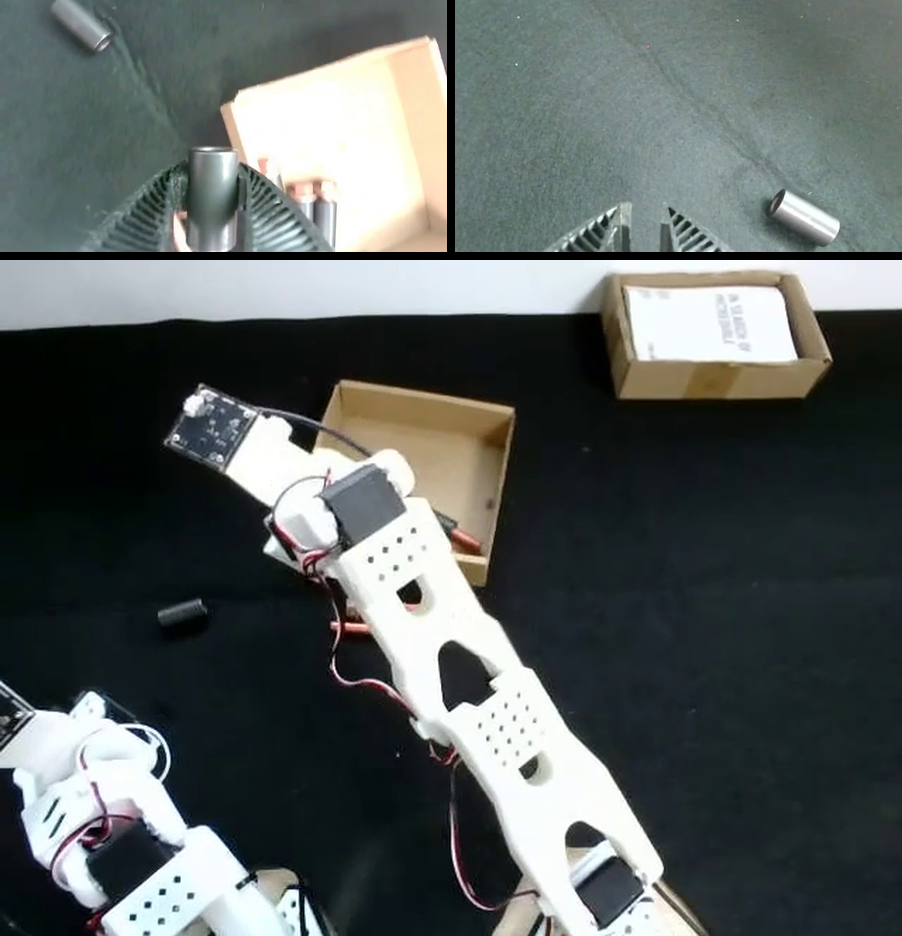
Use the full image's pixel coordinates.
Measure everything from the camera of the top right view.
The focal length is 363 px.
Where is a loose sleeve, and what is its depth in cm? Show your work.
Pixel: (802, 216)
Edge pixels: (795, 233), (812, 204)
Span in pixels = √((812 - 795)² + (233 - 204)²) = 34 px
True span ≈ 1.7 cm
Distance = focal length · true span / span in pixels = 363 · 1.7 / 34 = 18.2 cm
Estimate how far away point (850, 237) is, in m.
0.21
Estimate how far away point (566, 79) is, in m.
0.21
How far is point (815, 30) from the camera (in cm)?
28.9
